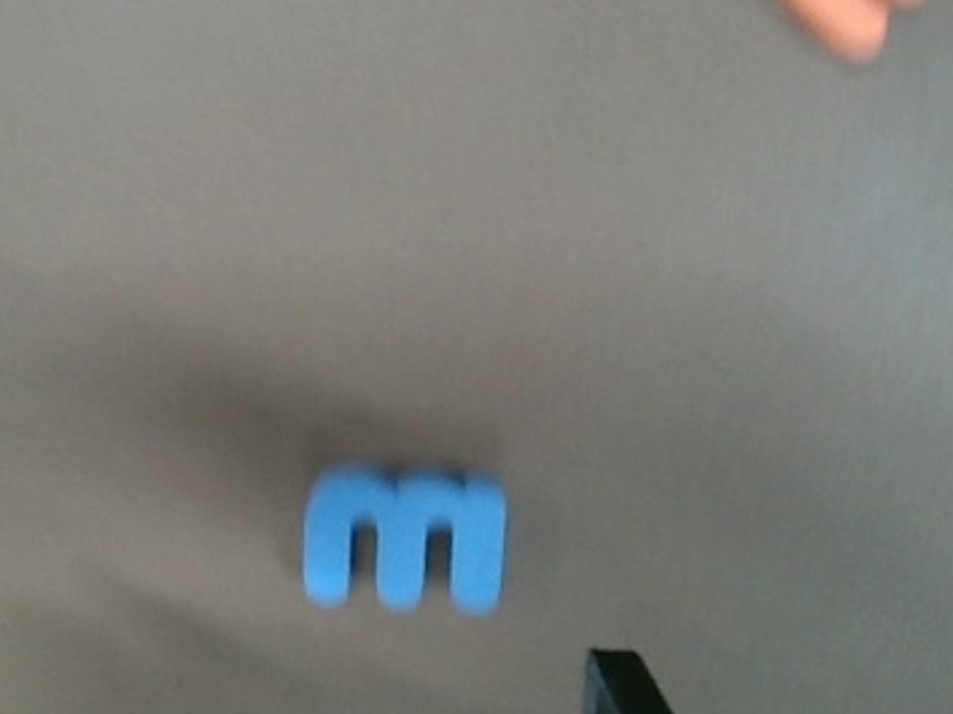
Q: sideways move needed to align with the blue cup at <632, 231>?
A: can't see any blue cup
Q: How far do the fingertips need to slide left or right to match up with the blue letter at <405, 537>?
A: 0.8 inches right
